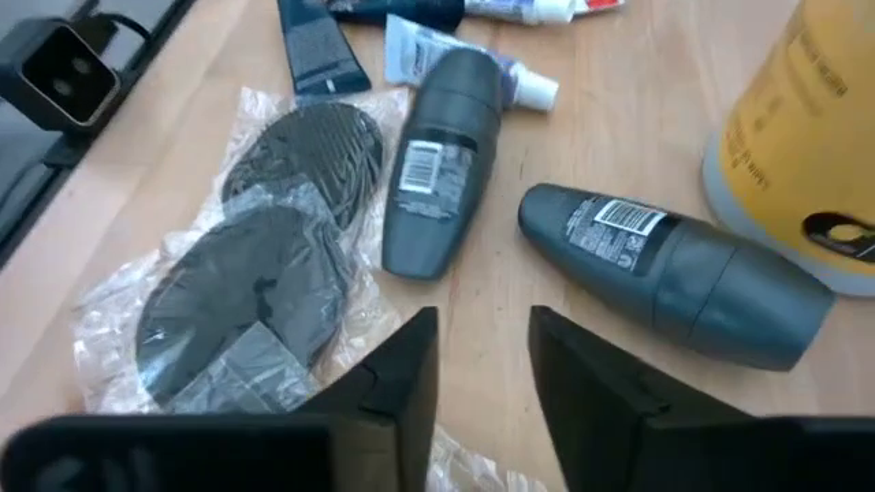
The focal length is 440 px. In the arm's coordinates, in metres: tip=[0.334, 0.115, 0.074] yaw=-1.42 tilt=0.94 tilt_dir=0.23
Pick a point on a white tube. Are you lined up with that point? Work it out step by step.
White tube: pixel (417, 45)
Where the gripper would land, going straight down: (489, 401)
Offset right in the picture ≈ -0.029 m
Offset up in the picture ≈ 0.191 m
Picture right, in the arm's axes = (cos(yaw), sin(yaw)) = (cos(-1.42), sin(-1.42)) = (0.150, -0.989)
Picture up, in the arm's axes = (-sin(yaw), cos(yaw)) = (0.989, 0.150)
Move = offset right × picture right + offset up × picture up = -0.029 × (0.150, -0.989) + 0.191 × (0.989, 0.150) = (0.185, 0.057) m
New position = tip + move = (0.334, 0.115) + (0.185, 0.057) = (0.519, 0.172) m
Length of the move = √(0.185² + 0.057²) = 0.194 m
Lined up (within 0.02 m)? 0.194 ≥ 0.02, so no
